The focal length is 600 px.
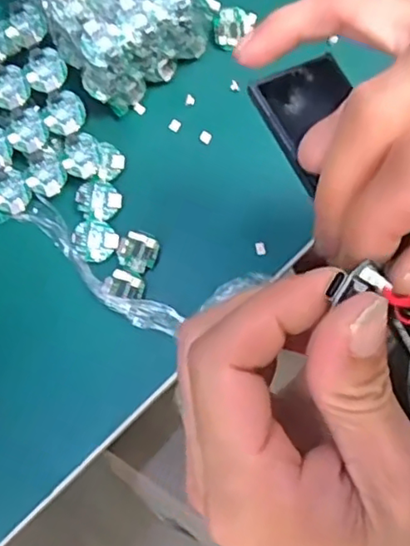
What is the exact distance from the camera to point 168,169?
35.3 centimetres

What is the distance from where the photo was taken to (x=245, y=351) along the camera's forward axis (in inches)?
6.46

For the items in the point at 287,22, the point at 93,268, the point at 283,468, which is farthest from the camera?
the point at 93,268

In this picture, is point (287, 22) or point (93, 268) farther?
point (93, 268)

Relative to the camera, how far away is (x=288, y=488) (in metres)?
0.157

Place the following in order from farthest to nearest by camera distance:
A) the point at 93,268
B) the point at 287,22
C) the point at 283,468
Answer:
1. the point at 93,268
2. the point at 287,22
3. the point at 283,468

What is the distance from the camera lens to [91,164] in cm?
33.5

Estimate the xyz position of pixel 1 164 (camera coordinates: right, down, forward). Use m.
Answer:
(-0.117, -0.063, 0.345)

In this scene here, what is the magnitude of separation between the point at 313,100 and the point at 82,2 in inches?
6.46

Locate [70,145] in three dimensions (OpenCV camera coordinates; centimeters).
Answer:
(-7.6, -7.2, 33.8)

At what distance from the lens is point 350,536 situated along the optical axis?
15.8cm

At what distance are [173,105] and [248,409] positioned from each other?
0.243 metres

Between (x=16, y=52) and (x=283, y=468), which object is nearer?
(x=283, y=468)

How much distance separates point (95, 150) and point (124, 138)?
0.025 m

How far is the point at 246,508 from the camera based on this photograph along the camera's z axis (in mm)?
158

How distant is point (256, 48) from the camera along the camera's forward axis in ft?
0.677

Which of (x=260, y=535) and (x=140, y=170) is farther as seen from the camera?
(x=140, y=170)

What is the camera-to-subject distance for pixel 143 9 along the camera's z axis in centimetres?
32.4

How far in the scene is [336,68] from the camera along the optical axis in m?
0.224

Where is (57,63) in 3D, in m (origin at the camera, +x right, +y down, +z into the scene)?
(-0.084, -0.120, 0.340)

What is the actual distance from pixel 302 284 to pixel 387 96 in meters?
0.057

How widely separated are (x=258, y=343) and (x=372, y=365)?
0.033m

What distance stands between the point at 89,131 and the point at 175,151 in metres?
0.052
